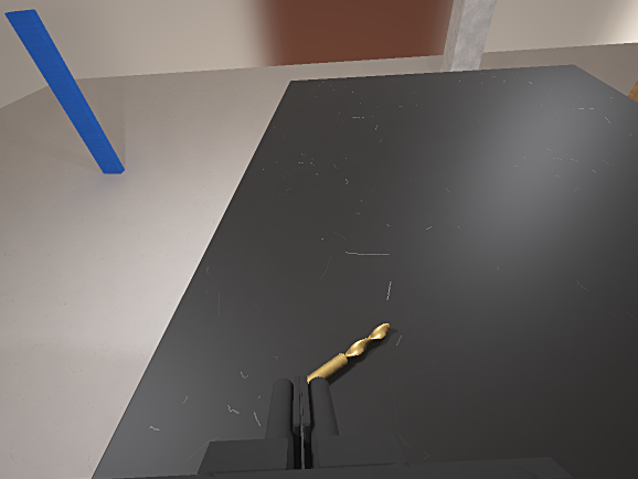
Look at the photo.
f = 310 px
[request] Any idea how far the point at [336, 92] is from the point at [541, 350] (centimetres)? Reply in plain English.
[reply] It comes to 56.3 centimetres.
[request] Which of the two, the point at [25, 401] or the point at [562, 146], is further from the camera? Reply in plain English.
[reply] The point at [25, 401], I'd say.
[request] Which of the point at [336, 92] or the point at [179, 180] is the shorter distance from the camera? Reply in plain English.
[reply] I'd say the point at [336, 92].
